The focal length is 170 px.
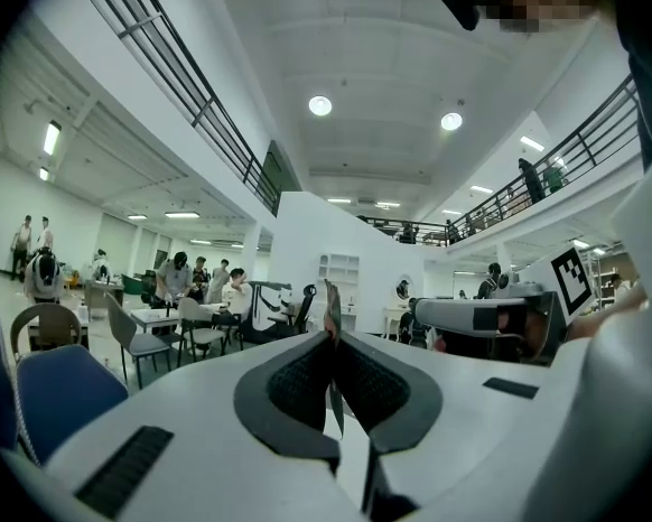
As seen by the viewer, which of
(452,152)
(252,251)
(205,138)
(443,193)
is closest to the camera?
(205,138)

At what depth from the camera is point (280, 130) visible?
4.25 metres

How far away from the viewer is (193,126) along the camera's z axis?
1.71 metres

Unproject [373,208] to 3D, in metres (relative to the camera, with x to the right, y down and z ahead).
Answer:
(2.891, -3.162, 9.806)

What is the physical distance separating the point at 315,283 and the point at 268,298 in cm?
149.3

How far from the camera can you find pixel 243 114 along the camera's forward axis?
9.629 ft

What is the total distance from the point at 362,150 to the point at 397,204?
4.65 m

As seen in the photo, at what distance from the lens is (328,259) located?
4569 mm

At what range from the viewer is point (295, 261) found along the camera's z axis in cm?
461.7

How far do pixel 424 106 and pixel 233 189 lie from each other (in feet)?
18.59

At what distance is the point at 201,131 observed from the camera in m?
1.96

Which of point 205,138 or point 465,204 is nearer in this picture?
point 205,138

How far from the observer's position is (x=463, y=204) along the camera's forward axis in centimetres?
740.2

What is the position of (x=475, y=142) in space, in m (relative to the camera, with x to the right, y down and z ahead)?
(4.901, -3.826, 3.688)

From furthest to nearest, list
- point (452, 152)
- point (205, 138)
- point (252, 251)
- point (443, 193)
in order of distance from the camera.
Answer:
point (443, 193) → point (452, 152) → point (252, 251) → point (205, 138)

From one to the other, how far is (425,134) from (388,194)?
4201mm

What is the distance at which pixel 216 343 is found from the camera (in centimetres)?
259.8

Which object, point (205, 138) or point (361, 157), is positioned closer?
point (205, 138)

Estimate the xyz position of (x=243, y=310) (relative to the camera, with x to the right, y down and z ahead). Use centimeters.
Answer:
(-129.5, 79.5, 251.2)

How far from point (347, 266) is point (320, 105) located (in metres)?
4.28

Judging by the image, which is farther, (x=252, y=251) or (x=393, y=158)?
(x=393, y=158)

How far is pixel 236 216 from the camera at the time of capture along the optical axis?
179.68 inches

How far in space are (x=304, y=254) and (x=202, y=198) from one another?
293.9 cm
